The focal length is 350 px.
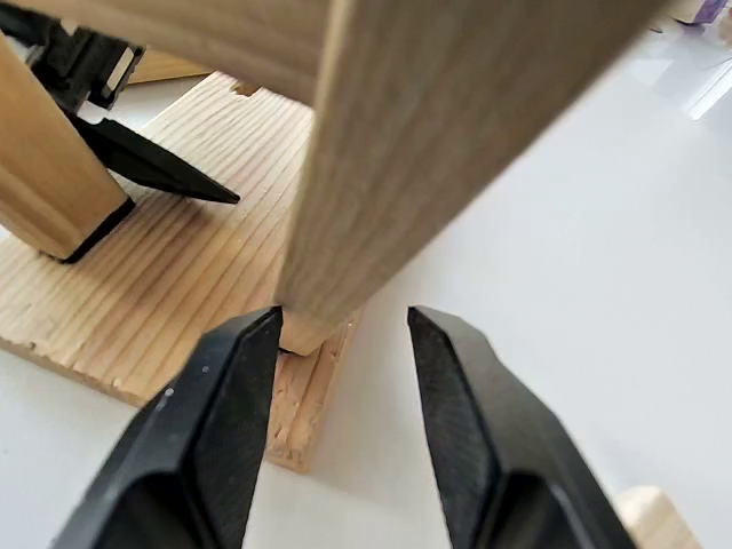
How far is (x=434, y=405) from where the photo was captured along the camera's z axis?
0.261 ft

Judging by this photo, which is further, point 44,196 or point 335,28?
point 44,196

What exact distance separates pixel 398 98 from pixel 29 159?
136 millimetres

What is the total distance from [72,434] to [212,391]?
0.097 meters

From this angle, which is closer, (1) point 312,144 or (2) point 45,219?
(1) point 312,144

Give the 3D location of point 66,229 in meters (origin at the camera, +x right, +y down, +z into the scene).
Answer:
(-0.111, -0.025, 0.133)

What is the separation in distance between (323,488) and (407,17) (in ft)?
0.421

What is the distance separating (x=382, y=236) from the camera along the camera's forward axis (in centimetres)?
6.1

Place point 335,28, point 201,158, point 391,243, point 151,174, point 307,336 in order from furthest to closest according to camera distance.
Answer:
point 201,158
point 151,174
point 307,336
point 391,243
point 335,28

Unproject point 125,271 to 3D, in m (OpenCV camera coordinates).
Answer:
(-0.094, -0.009, 0.141)

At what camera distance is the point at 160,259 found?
147mm

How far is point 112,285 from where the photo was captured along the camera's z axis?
0.448ft

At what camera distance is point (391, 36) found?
0.036 m

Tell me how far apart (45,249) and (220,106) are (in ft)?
0.426

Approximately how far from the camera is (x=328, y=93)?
0.043m

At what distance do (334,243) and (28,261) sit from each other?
0.484 ft

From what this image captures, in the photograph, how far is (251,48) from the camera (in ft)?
0.176

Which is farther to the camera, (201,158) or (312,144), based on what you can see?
(201,158)

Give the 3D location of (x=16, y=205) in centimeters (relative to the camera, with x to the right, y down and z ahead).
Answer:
(-11.6, -3.0, 11.6)

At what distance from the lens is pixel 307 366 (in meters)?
0.135

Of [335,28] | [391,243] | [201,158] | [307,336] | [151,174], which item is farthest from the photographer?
[201,158]

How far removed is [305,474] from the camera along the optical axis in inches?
4.77

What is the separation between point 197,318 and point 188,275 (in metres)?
0.020
